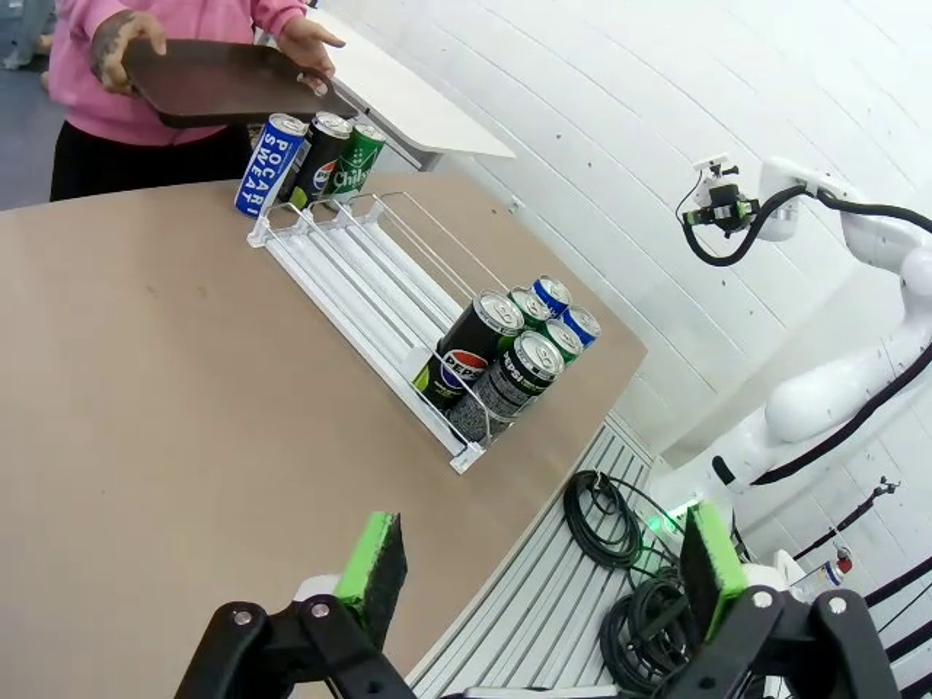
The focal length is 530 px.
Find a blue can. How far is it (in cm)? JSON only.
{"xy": [551, 290], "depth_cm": 62.9}
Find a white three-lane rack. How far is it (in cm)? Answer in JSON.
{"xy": [357, 255], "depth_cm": 69.4}
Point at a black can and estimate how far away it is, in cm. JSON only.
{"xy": [306, 182], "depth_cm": 66.2}
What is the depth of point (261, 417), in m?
0.448
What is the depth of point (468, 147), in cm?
139.8
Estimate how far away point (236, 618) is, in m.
0.089
